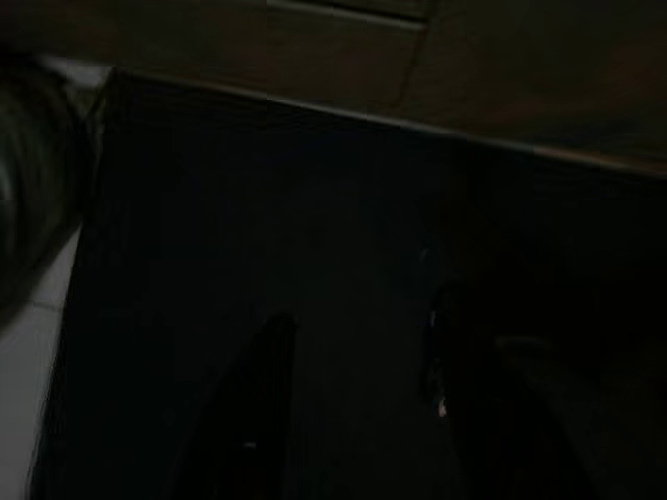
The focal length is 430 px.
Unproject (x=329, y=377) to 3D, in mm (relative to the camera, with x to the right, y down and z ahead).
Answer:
(-11, 192, 629)

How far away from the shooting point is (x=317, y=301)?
634 millimetres

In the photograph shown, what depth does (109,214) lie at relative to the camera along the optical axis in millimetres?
625

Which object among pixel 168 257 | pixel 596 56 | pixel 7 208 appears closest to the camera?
pixel 596 56

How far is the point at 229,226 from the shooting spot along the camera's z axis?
0.635 metres

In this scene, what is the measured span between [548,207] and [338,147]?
1.103 ft

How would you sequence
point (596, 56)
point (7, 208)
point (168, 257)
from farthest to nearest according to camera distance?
1. point (168, 257)
2. point (7, 208)
3. point (596, 56)

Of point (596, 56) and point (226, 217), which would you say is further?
point (226, 217)

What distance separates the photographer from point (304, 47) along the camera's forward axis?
40.8cm

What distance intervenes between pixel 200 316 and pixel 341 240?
239mm

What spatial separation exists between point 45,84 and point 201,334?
0.407m

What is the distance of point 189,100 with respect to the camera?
2.077 ft

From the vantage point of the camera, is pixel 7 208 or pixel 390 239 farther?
pixel 390 239

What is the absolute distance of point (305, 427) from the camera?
0.627 meters

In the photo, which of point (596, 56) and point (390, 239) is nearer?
point (596, 56)

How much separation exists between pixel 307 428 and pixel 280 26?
0.530 m

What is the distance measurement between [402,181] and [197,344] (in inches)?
15.50

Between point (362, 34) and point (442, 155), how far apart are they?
31.5cm

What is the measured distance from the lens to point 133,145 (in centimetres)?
63.0

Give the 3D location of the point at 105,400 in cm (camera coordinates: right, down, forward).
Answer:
(-34.1, 22.5, 61.9)

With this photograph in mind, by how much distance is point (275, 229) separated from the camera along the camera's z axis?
2.090 feet

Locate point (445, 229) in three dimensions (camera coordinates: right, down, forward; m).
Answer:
(0.165, -0.029, 0.642)

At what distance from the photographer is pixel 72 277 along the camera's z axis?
0.616 metres
